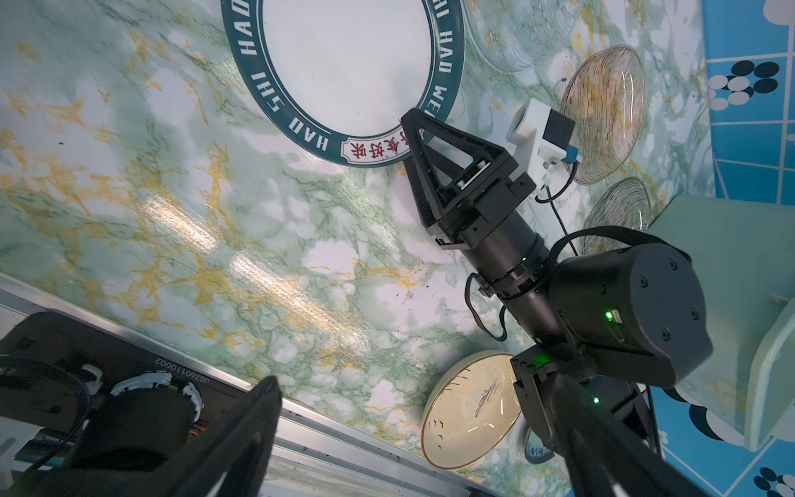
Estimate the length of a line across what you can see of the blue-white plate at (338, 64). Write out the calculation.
Actual span ≈ 17.8 cm
Opposite edges: (246, 83), (459, 83)
Span in pixels = 459 - 246 = 213 px
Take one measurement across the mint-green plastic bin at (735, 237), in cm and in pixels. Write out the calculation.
Actual span ≈ 33.4 cm
Opposite edges: (721, 199), (721, 418)
Span in pixels = 418 - 199 = 219 px
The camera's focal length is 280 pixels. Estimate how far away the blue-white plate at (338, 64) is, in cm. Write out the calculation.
Depth = focal length × actual span / span in pixels = 280 × 17.8 / 213 = 23.4 cm
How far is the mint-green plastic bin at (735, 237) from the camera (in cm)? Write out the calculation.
Depth = focal length × actual span / span in pixels = 280 × 33.4 / 219 = 42.7 cm
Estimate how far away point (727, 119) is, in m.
0.488
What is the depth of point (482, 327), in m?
0.386
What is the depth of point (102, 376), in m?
0.210
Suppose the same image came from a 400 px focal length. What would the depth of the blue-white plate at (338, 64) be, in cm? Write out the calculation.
Depth = focal length × actual span / span in pixels = 400 × 17.8 / 213 = 33.4 cm
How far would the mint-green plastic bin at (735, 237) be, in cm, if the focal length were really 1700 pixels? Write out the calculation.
Depth = focal length × actual span / span in pixels = 1700 × 33.4 / 219 = 259.3 cm
